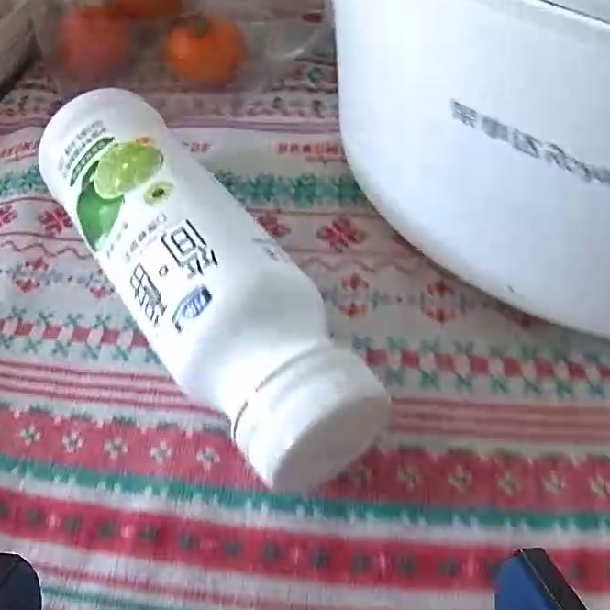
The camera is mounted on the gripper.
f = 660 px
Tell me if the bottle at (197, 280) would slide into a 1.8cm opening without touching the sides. No.
